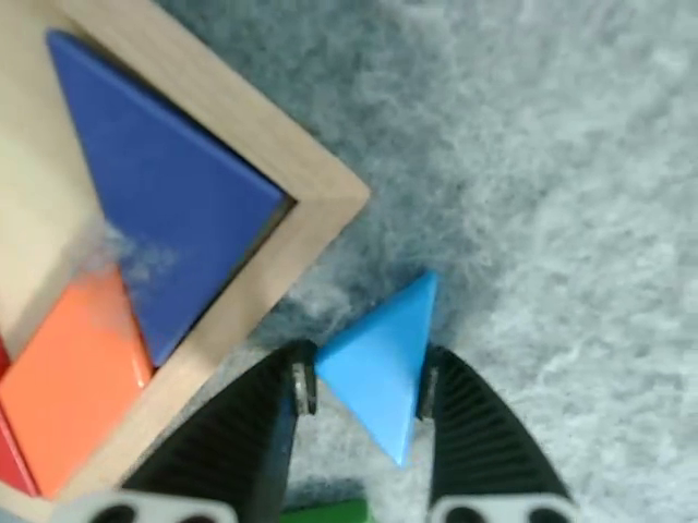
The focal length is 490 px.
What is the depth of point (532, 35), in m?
0.093
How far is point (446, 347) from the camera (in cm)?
11.9
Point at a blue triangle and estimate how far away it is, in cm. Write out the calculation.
Position in the image: (188, 202)
Edges: (100, 200), (236, 156)
Apparent span = sqrt((236 - 100)^2 + (200 - 156)^2) = 143 px
Physical span ≈ 2.8 cm
Distance = focal length * physical span / apparent span = 490 * 2.8 / 143 = 9.6 cm
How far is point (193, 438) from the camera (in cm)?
8.7
